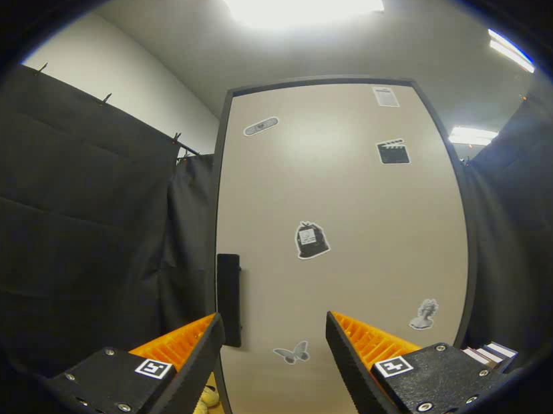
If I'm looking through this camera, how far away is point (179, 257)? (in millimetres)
1118 mm
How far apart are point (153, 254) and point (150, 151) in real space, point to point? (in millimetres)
739 mm
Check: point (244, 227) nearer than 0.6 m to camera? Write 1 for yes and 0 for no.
1
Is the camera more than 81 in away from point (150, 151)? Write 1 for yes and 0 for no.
0
